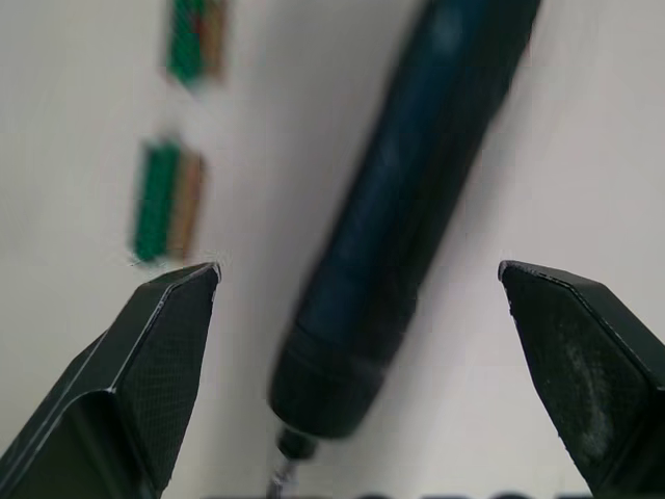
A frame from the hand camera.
sensor-to-spot at (227, 77) distance	6.8 inches
nearer the camera, the spot at (299, 464) or the spot at (549, 405)	the spot at (549, 405)
range offset the spot at (219, 51) behind the spot at (133, 345)	4.3 inches
the spot at (583, 366) depth (from camera)	2.7 inches
Euclidean the spot at (219, 51)–the spot at (299, 464)	6.7 inches
estimated depth of the spot at (533, 336)	3.4 inches
